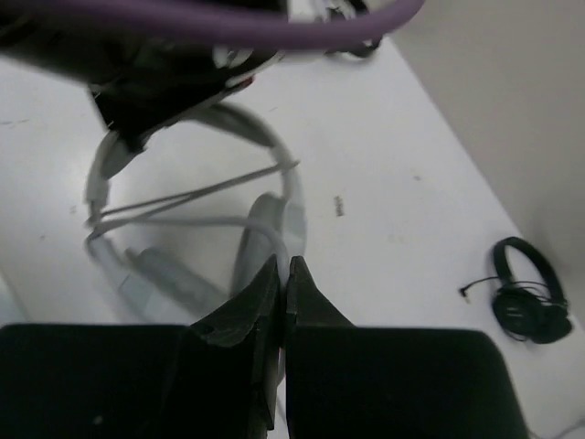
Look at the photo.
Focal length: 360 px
### Ranking the spot at column 374, row 257 and the spot at column 29, row 158 by distance from the camera, which comes out farther?
[A] the spot at column 374, row 257 [B] the spot at column 29, row 158
A

### Range to the spot at column 71, row 258?
[A] 83 mm [B] 179 mm [C] 829 mm [D] 385 mm
D

### Estimate how far the spot at column 50, row 222 lies from the spot at column 179, row 80 in the physical scene.
[A] 292 mm [B] 144 mm [C] 71 mm [D] 590 mm
A

### What's the distance to the spot at column 113, row 203 from the camera position?
[A] 782 mm [B] 417 mm
B

### Work out how far the spot at column 313, row 311 is from the camera's viewpoint.
[A] 87 mm [B] 275 mm [C] 128 mm [D] 187 mm
A

